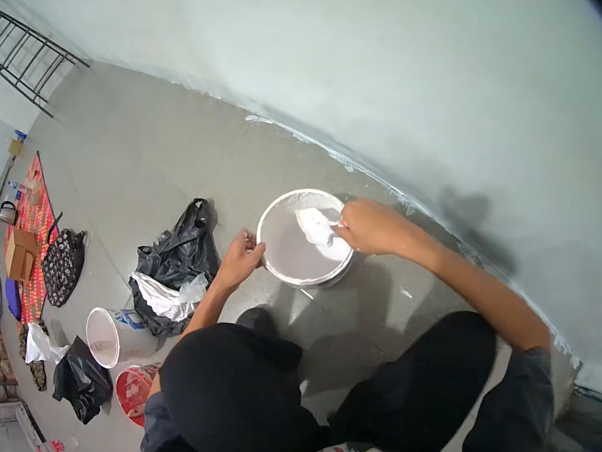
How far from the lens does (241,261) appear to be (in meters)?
0.42

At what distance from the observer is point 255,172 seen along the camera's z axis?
2.438 ft

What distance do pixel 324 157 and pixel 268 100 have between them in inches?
9.53

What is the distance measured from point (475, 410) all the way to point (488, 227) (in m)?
0.40

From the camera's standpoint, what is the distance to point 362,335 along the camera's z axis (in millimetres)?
583

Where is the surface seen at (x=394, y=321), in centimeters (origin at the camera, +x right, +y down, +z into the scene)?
(24.1, 23.7, 57.6)

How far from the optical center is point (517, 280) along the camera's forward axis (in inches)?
20.09

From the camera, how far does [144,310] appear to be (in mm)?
643

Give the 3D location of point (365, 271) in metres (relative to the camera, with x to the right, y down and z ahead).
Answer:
(0.163, 0.111, 0.614)

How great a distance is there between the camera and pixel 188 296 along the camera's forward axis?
588 mm

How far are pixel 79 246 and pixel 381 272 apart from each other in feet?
3.91

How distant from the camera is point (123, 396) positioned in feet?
1.47

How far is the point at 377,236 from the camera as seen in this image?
0.29m

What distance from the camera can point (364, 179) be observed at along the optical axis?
0.68 meters

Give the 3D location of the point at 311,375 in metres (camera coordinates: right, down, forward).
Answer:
(0.033, 0.381, 0.569)

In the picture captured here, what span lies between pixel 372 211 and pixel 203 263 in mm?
506

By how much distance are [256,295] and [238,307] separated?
60 millimetres

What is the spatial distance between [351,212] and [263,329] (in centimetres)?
39.5
